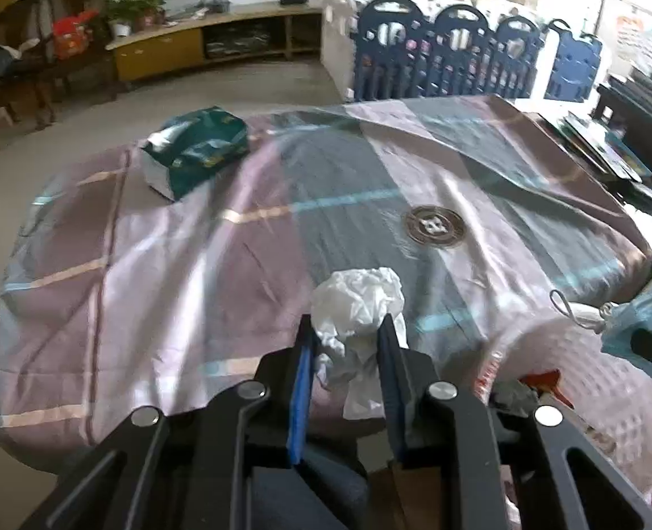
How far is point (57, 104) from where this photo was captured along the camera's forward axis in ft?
6.438

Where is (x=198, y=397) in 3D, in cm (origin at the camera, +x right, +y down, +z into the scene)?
(-11.6, 12.2, 28.8)

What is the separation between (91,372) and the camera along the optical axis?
0.302 m

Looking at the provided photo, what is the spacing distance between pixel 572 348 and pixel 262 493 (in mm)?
409

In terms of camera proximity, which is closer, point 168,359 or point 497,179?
point 168,359

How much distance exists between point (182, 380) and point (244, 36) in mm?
2330

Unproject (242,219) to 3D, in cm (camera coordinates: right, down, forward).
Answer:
(-11.0, -5.9, 44.8)

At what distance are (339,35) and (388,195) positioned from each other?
1.554 m

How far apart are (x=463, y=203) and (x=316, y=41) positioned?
2.191 metres

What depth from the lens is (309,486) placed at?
24.2cm

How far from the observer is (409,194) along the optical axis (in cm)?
48.3

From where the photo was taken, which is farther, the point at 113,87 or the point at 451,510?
the point at 113,87

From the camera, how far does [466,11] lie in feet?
4.164

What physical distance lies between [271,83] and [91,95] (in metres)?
1.492

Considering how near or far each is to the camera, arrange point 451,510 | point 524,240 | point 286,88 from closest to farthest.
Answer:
point 451,510 < point 524,240 < point 286,88

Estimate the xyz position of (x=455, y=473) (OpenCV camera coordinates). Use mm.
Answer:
(22, 37, 50)

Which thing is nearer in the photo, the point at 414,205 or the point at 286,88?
the point at 414,205

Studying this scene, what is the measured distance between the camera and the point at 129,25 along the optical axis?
65.78 inches

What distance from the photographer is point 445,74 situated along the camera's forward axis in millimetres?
1560

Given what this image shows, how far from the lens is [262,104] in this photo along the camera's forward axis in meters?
1.722

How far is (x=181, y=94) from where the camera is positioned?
1857mm

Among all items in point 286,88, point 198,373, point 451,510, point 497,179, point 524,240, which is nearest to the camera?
point 451,510

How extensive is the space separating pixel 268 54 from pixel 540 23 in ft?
7.355
